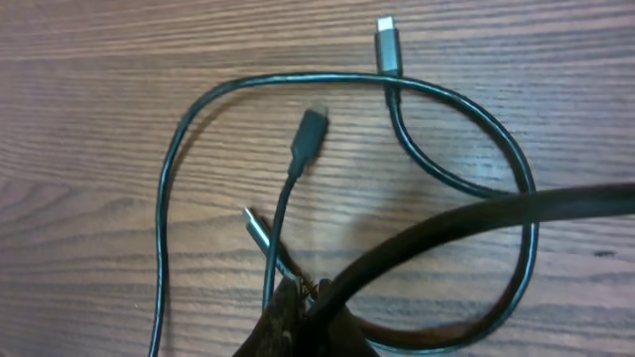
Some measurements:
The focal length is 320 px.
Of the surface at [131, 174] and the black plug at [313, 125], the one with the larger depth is the surface at [131, 174].
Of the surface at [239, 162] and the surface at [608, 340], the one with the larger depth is the surface at [239, 162].
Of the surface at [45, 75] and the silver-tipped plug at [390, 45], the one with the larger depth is the surface at [45, 75].
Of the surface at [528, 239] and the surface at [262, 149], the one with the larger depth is the surface at [262, 149].
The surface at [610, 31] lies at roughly 0.131 m from the camera.
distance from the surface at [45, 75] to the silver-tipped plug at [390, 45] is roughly 0.246 m
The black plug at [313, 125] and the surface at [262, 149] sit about 0.035 m from each other.
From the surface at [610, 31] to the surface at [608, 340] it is 0.124 m.
